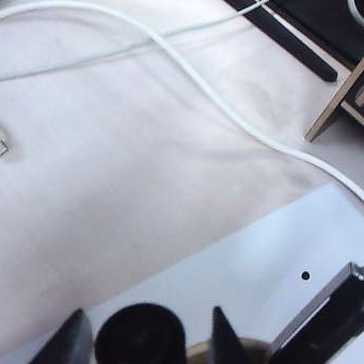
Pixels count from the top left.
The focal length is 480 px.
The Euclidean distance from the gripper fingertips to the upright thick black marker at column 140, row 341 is 0.3 in.
